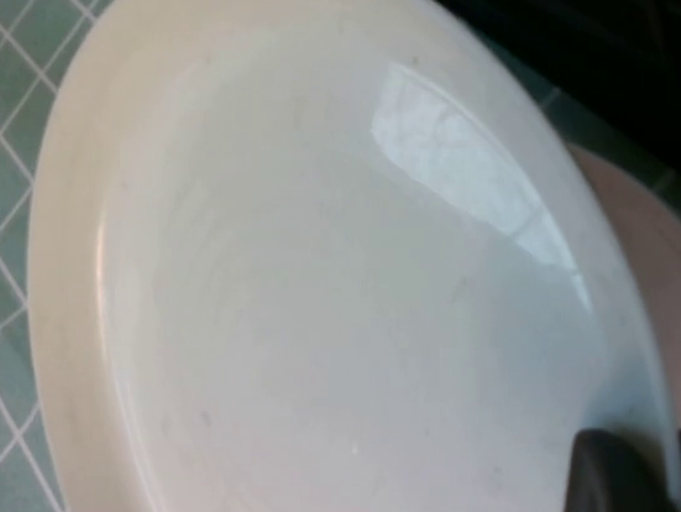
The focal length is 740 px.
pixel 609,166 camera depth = 20.3 centimeters
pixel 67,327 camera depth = 21.4 centimeters
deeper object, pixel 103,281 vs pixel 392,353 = Pixel 103,281
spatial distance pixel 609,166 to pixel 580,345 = 9.1 centimeters
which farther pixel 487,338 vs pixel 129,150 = Pixel 129,150
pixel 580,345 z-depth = 12.7 centimeters
